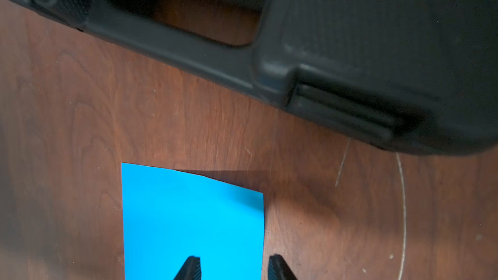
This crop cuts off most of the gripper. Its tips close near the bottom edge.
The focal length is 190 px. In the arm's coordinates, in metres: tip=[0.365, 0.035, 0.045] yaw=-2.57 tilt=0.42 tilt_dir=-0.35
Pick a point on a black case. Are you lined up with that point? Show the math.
Black case: at (396, 67)
Going straight down, the gripper lands at: (251, 231)
Error right in the picture ≈ 0.048 m
Error up in the picture ≈ 0.078 m
Picture right, in the arm's axes = (cos(yaw), sin(yaw)) = (cos(-2.57), sin(-2.57)) = (-0.841, -0.541)
Picture up, in the arm's axes = (-sin(yaw), cos(yaw)) = (0.541, -0.841)
Move = error right · picture right + error up · picture up = 0.048 · (-0.841, -0.541) + 0.078 · (0.541, -0.841) = (0.002, -0.092) m
Goal = tip + move = (0.365, 0.035) + (0.002, -0.092) = (0.367, -0.057) m
Length of the move = √(0.002² + (-0.092)²) = 0.092 m
Lined up (within 0.02 m)? 0.092 ≥ 0.02, so no
